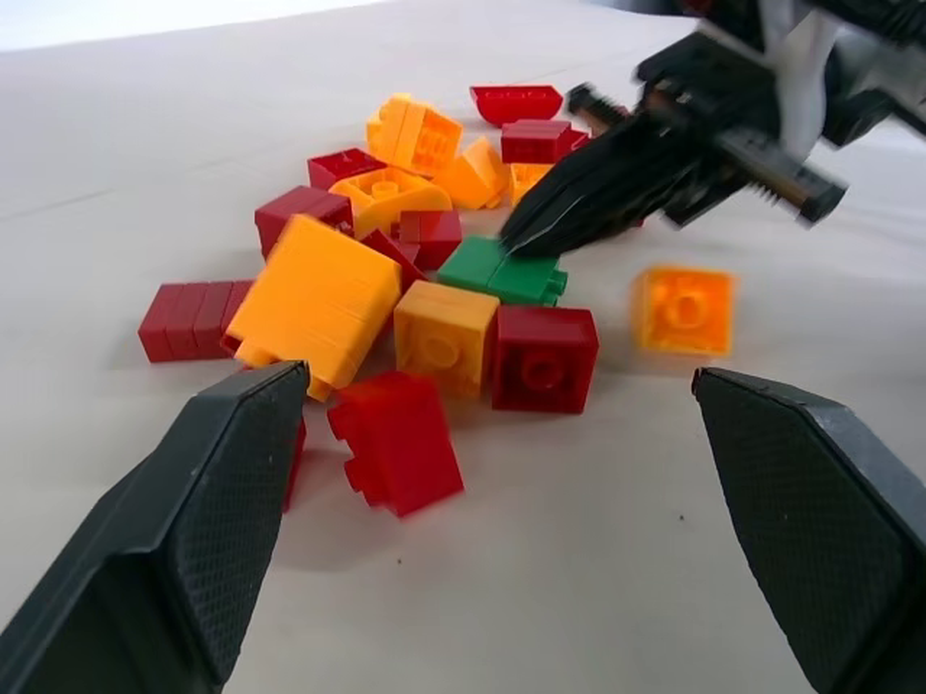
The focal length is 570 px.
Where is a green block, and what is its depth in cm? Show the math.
Location: (504, 272)
Endpoints: (452, 255), (564, 291)
Size in the image = √((564 − 452)² + (291 − 255)²) = 118 px
Physical size ≈ 4.3 cm
Distance = focal length × physical size ÷ size in the image = 570 × 4.3 ÷ 118 = 20.8 cm
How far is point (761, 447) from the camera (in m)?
0.082
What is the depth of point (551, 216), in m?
0.200
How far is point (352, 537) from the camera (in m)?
0.153
